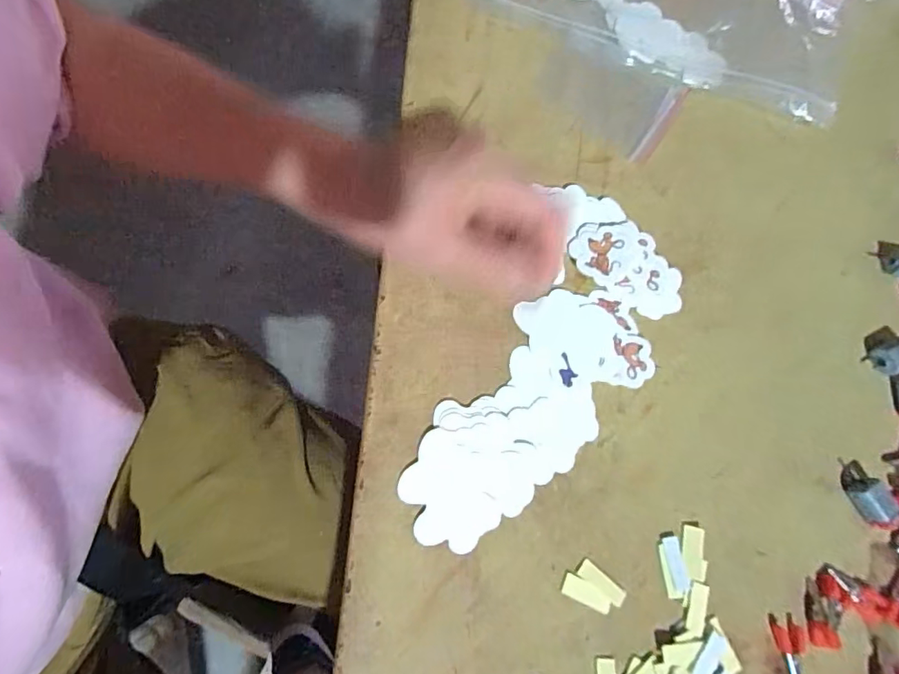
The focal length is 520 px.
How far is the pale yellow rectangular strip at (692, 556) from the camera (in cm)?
30.0
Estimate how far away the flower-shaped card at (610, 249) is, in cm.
34.8
